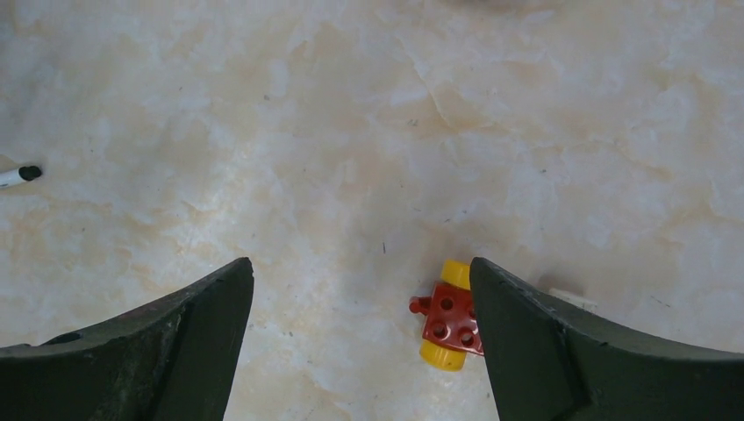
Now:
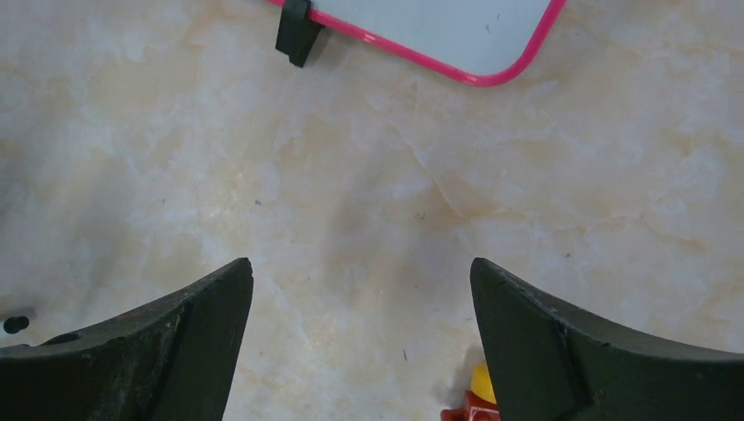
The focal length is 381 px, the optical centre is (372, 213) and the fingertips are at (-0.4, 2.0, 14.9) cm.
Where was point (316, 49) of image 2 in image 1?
out of view
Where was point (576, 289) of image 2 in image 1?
[548, 203]
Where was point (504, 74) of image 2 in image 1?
out of view
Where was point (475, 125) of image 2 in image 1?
[473, 45]
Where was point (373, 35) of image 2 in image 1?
out of view
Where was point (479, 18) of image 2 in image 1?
out of view
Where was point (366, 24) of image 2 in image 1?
out of view
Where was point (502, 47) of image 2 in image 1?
out of view
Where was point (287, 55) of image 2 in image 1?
out of view
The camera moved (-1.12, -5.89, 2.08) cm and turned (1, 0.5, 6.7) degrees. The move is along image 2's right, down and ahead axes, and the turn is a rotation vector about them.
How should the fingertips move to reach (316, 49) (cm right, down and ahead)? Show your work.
Same point in image 1: out of view, so can't triangulate
Estimated depth ≈ 23.6 cm
Right of the camera = (x - centre x) × depth / focal length = (316 - 372) × 23.6 / 381 = -3.5 cm
Down from the camera = (y - centre y) × depth / focal length = (49 - 213) × 23.6 / 381 = -10.2 cm
From the fingertips = (right, down, depth) - fingertips = (-3.5, -10.2, 23.6) - (-0.4, 2.0, 14.9) = (-3.1, -12.2, 8.7) cm
Is that point where the fingertips would close? no
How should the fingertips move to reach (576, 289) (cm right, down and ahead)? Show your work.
Same point in image 1: (548, 203)
Lens distortion: small
With the camera's turn undone = (548, 203) rotated by (-1, -0.5, -6.7) degrees = (542, 189)
Parallax in y = 189 - 289 = -100 px
Pixels from centre = 189 - 213 = -24 px
Depth = (focal length × move down - pixels from centre × move ahead) / parallax = (381 × (-5.89) - (-24) × 2.08) / (-100) = (-2244.09 - (-49.92)) / (-100) = -2194.17 / (-100) = 21.9 cm
Right of the camera ≈ 11.9 cm
Down from the camera ≈ 4.5 cm
From the fingertips = (right, down, depth) - fingertips = (11.9, 4.5, 21.9) - (-0.4, 2.0, 14.9) = (12.3, 2.5, 7.0) cm
Is that point where the fingertips would close? no
